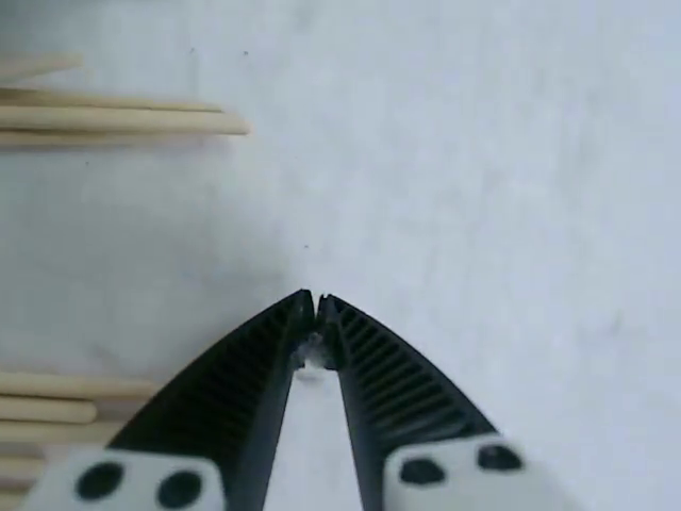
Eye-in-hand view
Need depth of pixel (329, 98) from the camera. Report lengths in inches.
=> Around 6.8 inches.
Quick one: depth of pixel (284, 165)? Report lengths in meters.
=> Around 0.170 meters.
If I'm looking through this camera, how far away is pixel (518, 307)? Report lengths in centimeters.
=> Around 18.3 centimeters.
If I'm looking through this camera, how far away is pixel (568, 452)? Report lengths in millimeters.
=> Around 185 millimeters.
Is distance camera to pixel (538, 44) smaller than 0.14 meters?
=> No.
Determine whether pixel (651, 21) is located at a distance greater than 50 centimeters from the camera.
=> No.
